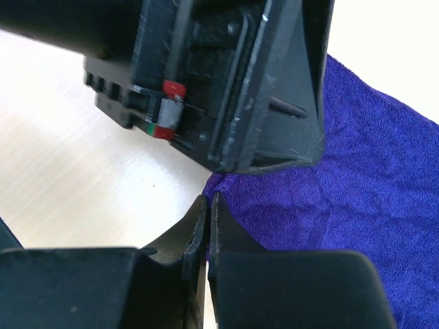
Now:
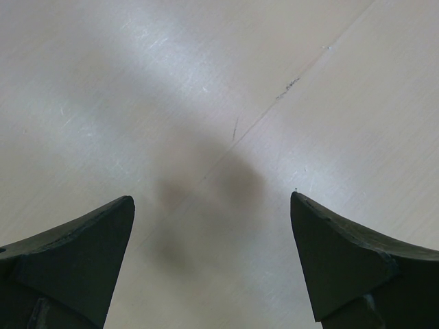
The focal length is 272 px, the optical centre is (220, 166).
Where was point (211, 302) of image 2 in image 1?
out of view
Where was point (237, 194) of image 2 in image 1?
hidden
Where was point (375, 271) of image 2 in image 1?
on the gripper
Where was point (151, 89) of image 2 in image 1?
hidden
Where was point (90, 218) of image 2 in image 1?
on the gripper
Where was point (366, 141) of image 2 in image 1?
out of view
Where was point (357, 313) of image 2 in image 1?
on the gripper
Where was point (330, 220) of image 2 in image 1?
on the gripper
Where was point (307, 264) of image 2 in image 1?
on the gripper
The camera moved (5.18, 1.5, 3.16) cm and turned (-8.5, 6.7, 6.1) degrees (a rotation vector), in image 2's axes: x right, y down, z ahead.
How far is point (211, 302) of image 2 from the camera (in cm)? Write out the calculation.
Match in image 1: out of view, so can't triangulate
Depth ≈ 19.2 cm
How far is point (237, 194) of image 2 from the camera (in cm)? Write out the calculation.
Match in image 1: hidden, so can't triangulate
Depth ≈ 18.4 cm
